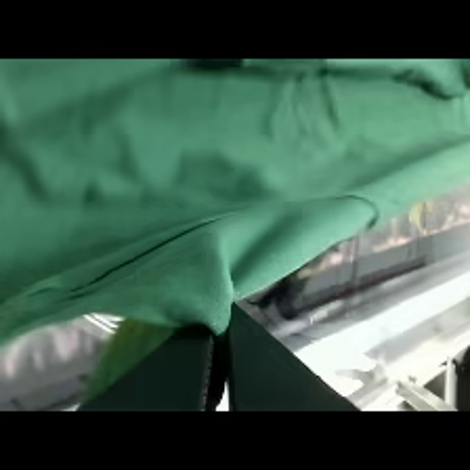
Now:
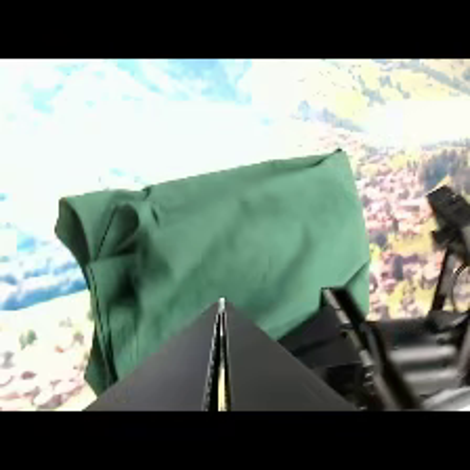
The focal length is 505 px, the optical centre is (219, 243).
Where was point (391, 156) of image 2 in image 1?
out of view
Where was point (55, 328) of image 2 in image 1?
out of view
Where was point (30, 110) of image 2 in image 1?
out of view
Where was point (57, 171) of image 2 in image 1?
out of view
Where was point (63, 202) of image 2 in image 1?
out of view
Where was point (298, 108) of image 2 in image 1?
out of view
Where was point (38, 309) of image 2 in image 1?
out of view
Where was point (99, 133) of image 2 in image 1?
out of view
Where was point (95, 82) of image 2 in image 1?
out of view
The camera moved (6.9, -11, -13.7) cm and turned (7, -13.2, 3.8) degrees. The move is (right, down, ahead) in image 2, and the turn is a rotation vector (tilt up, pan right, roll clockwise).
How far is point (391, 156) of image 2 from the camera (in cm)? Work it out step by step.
Match in image 1: out of view, so can't triangulate
Estimated depth ≈ 64.9 cm
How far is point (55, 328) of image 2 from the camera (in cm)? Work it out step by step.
Match in image 1: out of view, so can't triangulate
Estimated depth ≈ 47.6 cm
